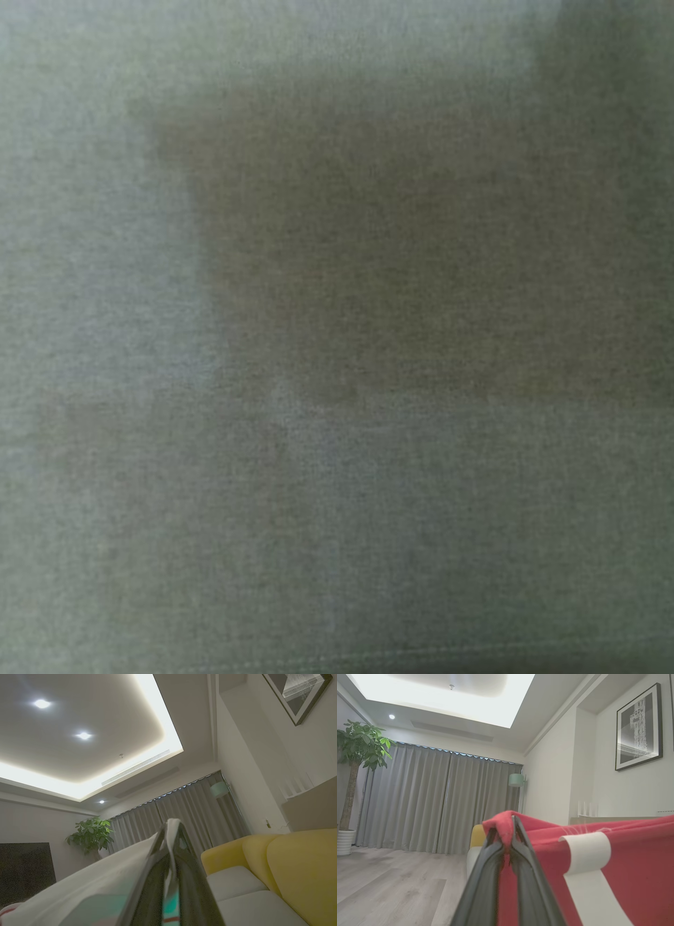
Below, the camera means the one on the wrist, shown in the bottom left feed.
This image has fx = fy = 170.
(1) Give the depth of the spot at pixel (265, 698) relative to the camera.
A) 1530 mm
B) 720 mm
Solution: A
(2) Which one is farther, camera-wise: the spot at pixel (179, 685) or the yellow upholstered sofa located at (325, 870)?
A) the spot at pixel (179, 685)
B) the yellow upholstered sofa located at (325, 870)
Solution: A
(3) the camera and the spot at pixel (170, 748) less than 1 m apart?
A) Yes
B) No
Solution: B
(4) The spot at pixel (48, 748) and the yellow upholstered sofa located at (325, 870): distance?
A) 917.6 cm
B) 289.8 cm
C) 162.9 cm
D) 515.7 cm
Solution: B
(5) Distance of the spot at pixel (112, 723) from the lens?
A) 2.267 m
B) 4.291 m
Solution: A
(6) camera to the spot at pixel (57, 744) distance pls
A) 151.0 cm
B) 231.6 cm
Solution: B
